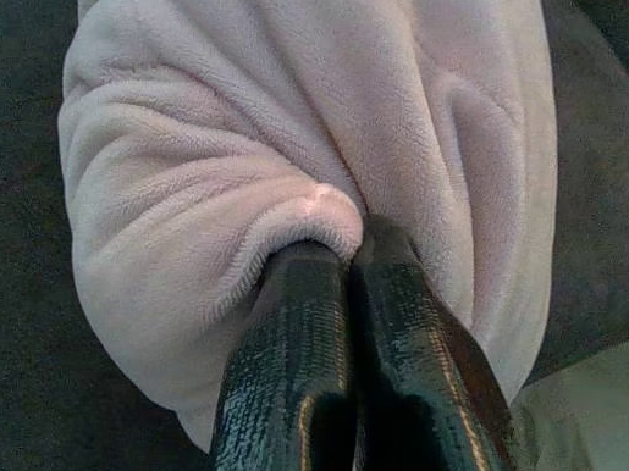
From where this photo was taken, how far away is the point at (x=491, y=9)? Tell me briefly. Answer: About 10.7 cm from the camera.
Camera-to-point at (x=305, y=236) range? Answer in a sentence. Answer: I'd say 8.5 cm.
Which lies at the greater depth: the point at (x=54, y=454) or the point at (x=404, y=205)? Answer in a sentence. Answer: The point at (x=54, y=454) is further away.
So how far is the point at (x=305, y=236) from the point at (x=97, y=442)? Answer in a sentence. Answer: I get 14.1 cm.
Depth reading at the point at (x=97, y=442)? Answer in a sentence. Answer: It's about 17.7 cm away.
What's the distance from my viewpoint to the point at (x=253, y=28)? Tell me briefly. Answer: Approximately 10.1 cm.
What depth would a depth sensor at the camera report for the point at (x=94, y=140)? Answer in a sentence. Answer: I'd estimate 11.0 cm.
